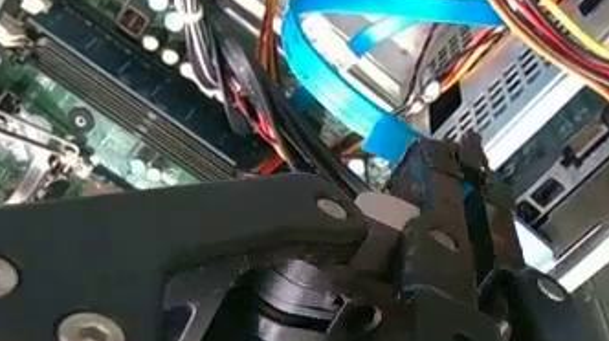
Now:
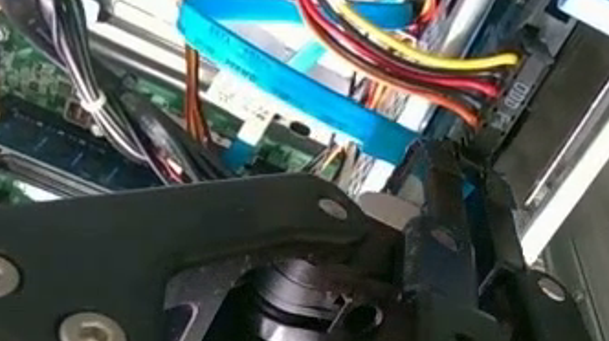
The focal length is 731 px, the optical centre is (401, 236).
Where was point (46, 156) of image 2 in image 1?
[94, 56]
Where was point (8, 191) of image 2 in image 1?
[27, 84]
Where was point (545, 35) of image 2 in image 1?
out of view
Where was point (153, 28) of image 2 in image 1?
out of view
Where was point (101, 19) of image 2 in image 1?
out of view
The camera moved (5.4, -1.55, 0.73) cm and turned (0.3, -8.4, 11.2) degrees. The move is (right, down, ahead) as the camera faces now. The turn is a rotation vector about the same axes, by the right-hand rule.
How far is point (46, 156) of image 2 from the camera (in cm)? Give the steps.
In image 1: (94, 56)
Lens distortion: small
Without the rotation = (94, 56) rotated by (-0.3, 8.4, -11.2) degrees = (187, 119)
Shift in x = 187 − 46 = 141 px
Pixels from centre = 187 − 401 = -214 px
Depth = (focal length × move right − pixels from centre × move ahead) ÷ shift = (731 × 5.4 − (-214) × 0.73) ÷ 141 = (3947.4 − (-156.22)) ÷ 141 = 4103.62 ÷ 141 = 29.1 cm
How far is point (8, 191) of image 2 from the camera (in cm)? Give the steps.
In image 1: (27, 84)
Lens distortion: small
Without the rotation = (27, 84) rotated by (-0.3, 8.4, -11.2) degrees = (133, 158)
Shift in x = 133 − 8 = 125 px
Pixels from centre = 133 − 401 = -268 px
Depth = (focal length × move right − pixels from centre × move ahead) ÷ shift = (731 × 5.4 − (-268) × 0.73) ÷ 125 = (3947.4 − (-195.64)) ÷ 125 = 4143.04 ÷ 125 = 33.1 cm
